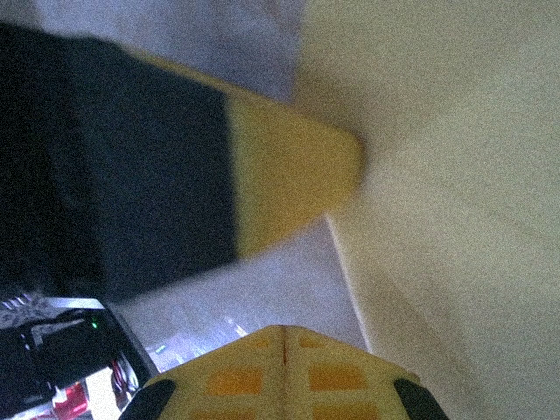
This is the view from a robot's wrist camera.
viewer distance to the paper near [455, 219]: 78 mm
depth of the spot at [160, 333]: 268 mm
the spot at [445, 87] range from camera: 73 mm
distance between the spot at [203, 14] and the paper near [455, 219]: 116 mm
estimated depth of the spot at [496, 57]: 65 mm
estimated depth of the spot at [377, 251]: 96 mm
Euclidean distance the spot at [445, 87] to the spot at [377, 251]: 45 mm
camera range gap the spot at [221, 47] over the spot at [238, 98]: 61 mm
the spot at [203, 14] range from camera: 130 mm
